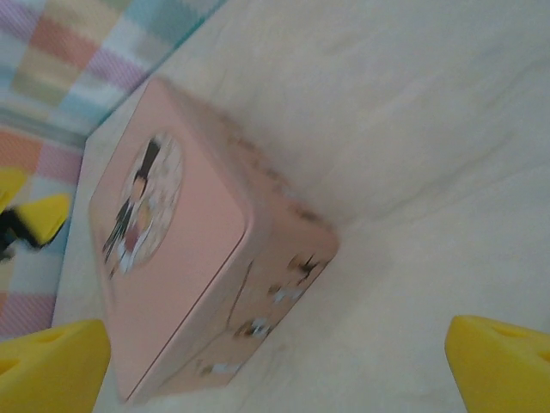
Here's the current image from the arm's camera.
Input: If someone said the camera shows the tin lid on the gripper's left, would you agree or disagree?
Output: agree
Input: Is the claim 'the tin lid is not on the left side of the photo' correct?
Output: no
